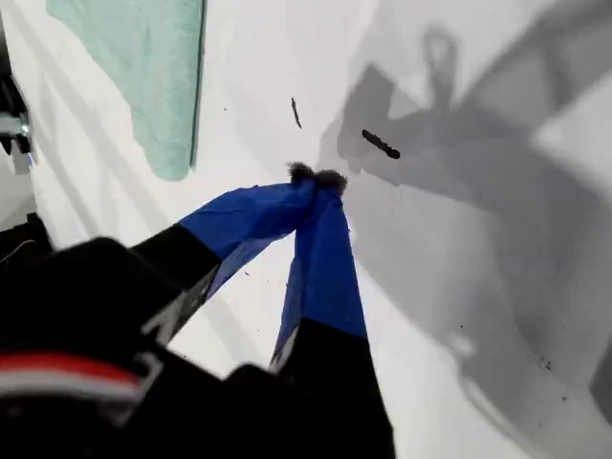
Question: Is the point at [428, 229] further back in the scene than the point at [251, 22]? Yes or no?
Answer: no

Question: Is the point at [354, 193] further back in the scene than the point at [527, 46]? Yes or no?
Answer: yes

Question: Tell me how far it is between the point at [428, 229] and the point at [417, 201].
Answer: about 1.1 cm

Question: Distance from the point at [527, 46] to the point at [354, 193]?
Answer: about 8.2 cm

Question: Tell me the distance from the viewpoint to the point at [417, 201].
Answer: about 16.1 cm

